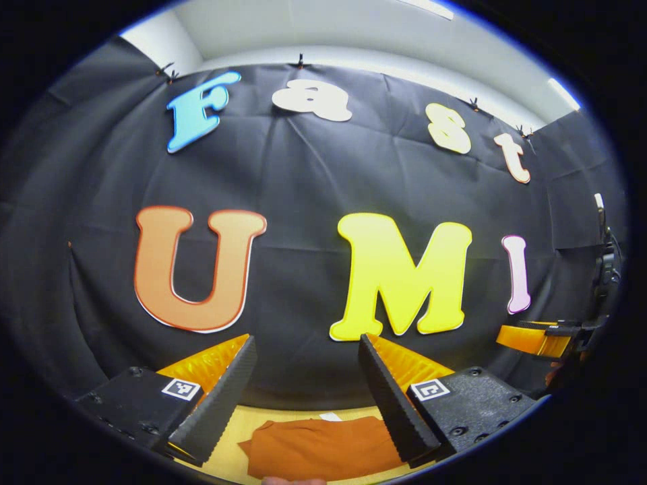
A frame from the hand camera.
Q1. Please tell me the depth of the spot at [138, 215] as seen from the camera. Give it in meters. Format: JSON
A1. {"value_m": 0.365}

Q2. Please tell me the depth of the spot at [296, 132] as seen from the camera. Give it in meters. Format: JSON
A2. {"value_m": 0.460}

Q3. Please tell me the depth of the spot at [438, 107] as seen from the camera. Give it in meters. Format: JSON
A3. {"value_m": 0.556}

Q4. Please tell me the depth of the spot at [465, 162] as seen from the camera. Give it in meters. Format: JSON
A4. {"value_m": 0.507}

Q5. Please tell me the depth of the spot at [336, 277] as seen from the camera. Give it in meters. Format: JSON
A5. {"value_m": 0.399}

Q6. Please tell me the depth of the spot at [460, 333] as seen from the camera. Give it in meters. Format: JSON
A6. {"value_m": 0.401}

